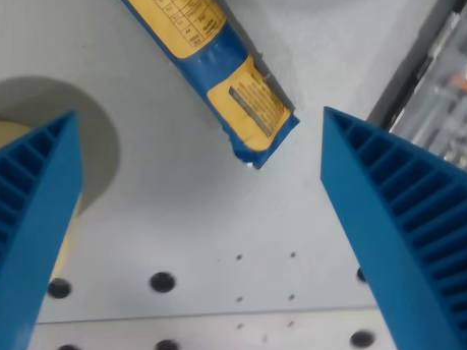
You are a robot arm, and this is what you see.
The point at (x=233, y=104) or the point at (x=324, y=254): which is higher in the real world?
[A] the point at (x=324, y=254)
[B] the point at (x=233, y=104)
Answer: B
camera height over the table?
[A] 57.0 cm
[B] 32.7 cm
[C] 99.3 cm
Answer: B
